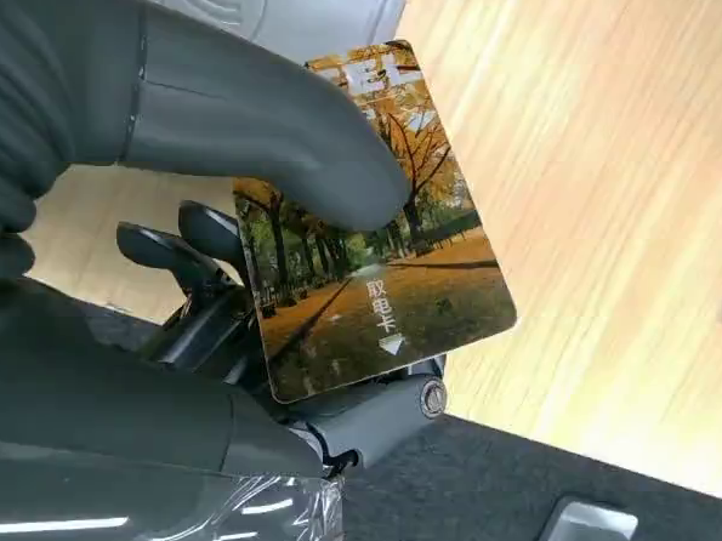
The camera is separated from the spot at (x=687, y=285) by 26 centimeters.
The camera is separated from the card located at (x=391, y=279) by 12 centimeters.
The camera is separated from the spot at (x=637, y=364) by 27 centimeters.
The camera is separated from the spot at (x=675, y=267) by 26 centimeters.
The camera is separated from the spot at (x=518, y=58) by 20 centimeters.
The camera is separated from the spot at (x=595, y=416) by 27 centimeters.
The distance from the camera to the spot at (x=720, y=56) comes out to 23 centimeters.
